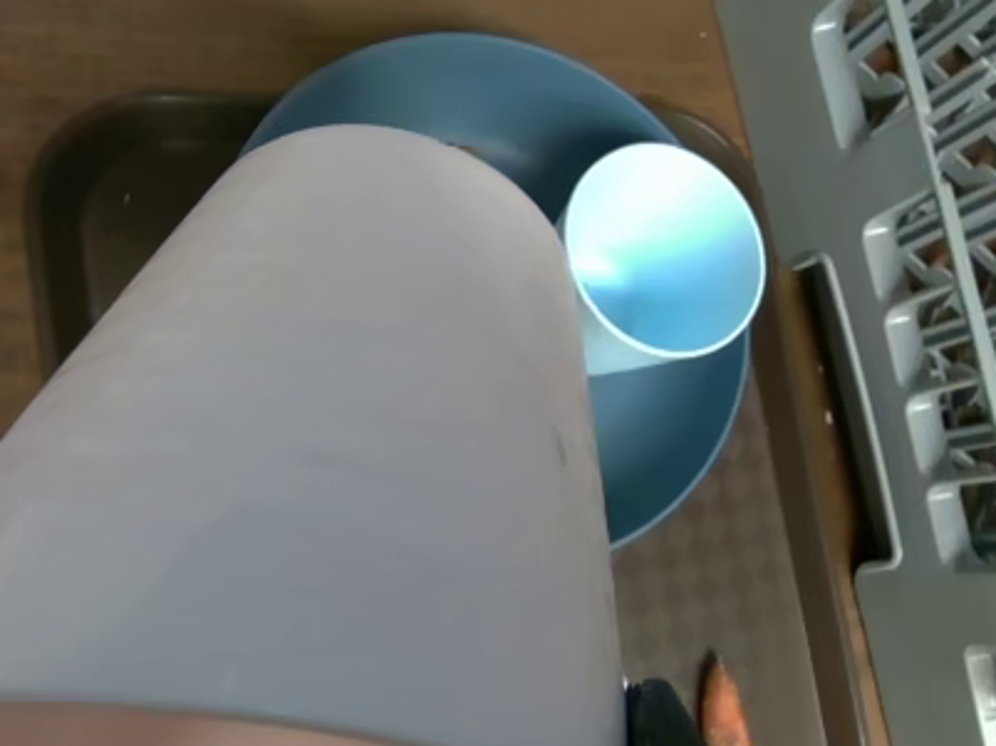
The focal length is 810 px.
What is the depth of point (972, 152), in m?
0.448
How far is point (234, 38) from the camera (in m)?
0.316
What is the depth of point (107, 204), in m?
0.290
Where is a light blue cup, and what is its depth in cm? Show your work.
Location: (660, 234)
Endpoints: (644, 145), (684, 357)
Apparent span = √((684 − 644)² + (357 − 145)²) = 216 px
Real span ≈ 7.4 cm
Depth = focal length × real span ÷ apparent span = 810 × 7.4 ÷ 216 = 27.8 cm
